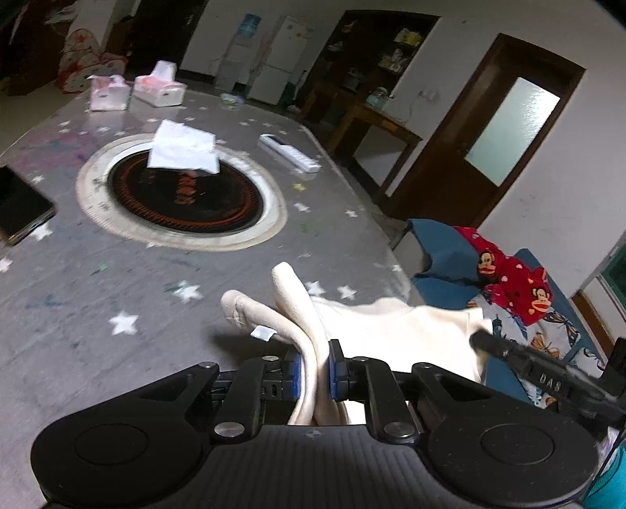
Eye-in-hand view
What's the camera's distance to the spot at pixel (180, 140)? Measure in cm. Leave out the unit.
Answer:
42.6
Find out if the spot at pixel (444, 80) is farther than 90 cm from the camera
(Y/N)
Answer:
Y
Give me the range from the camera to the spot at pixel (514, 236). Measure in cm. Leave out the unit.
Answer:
151.0
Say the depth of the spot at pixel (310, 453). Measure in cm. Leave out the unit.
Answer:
5.4
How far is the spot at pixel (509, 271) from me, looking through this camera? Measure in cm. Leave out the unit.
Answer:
123.4
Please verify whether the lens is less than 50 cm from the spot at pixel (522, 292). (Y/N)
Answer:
N
